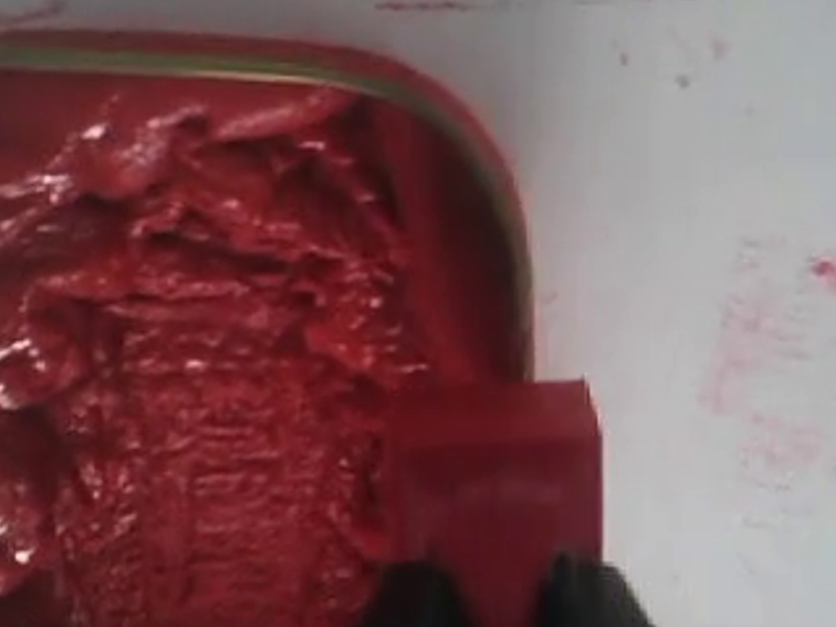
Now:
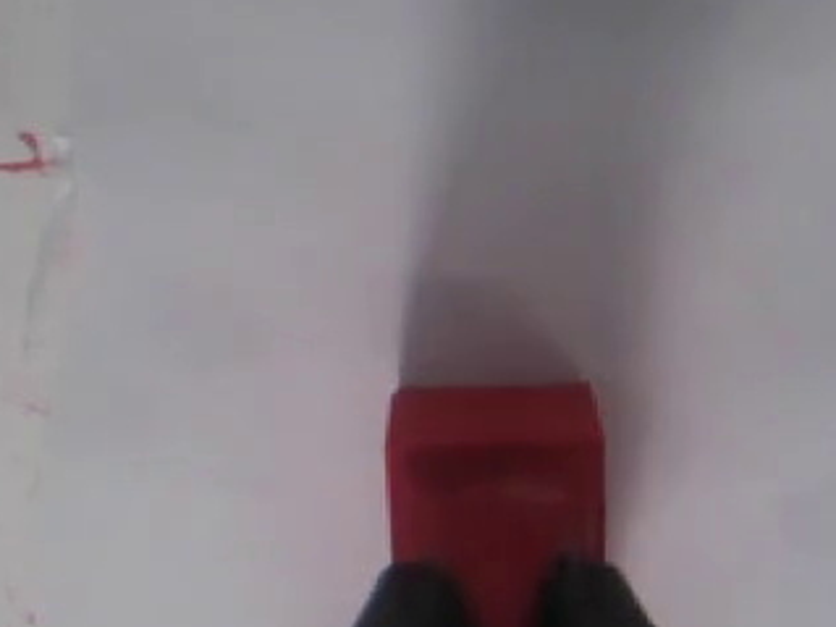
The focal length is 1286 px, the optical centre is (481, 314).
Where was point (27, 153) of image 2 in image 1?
out of view
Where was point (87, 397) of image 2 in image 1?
out of view
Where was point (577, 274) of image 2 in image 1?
out of view
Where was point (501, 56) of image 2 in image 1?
out of view
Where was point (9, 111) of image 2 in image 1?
out of view
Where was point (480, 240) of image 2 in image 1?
out of view
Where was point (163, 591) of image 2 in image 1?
out of view
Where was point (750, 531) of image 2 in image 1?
out of view
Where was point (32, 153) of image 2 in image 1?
out of view
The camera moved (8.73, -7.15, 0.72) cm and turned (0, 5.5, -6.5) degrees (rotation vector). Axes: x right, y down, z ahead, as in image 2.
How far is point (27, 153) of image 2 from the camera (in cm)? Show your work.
Match in image 1: out of view, so can't triangulate
Depth ≈ 12.5 cm
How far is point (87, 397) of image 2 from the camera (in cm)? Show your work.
Match in image 1: out of view, so can't triangulate
Depth ≈ 13.4 cm
